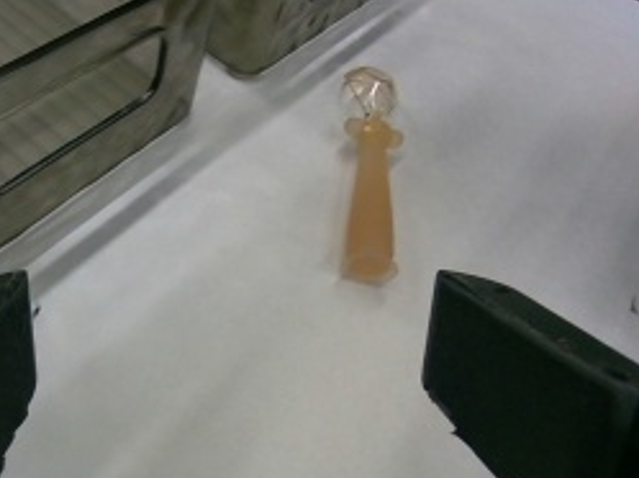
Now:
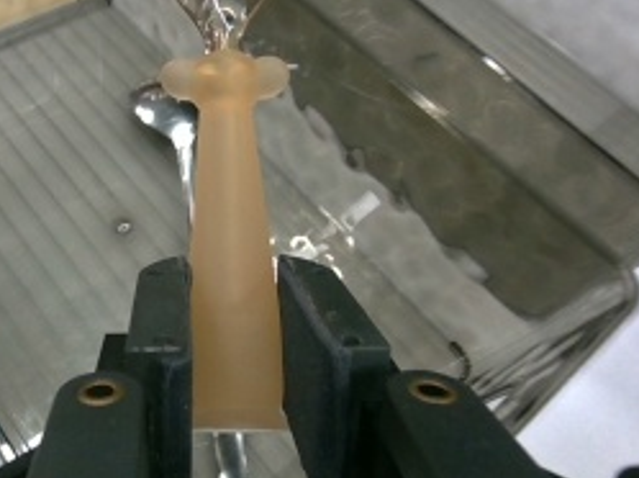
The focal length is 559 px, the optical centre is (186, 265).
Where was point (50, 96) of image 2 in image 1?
out of view
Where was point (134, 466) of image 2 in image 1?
on the gripper
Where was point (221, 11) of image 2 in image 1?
out of view
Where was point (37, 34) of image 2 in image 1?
out of view
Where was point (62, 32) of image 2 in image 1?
out of view
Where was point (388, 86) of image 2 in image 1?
out of view
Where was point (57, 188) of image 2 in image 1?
out of view
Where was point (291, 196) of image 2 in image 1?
out of view
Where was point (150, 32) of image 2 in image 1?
out of view
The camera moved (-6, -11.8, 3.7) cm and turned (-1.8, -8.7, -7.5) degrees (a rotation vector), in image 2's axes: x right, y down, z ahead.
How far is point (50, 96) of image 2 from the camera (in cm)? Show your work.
Same point in image 1: out of view, so can't triangulate
Estimated depth: about 25.5 cm
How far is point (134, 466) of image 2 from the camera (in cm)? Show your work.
Same point in image 1: it moves with the camera, so can't triangulate
Estimated depth: about 5.6 cm
